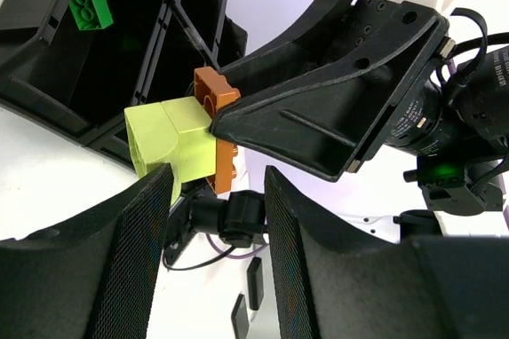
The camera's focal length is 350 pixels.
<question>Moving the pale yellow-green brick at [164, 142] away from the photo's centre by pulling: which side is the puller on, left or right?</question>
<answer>left</answer>
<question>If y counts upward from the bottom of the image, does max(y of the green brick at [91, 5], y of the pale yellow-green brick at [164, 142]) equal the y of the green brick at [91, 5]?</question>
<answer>yes</answer>
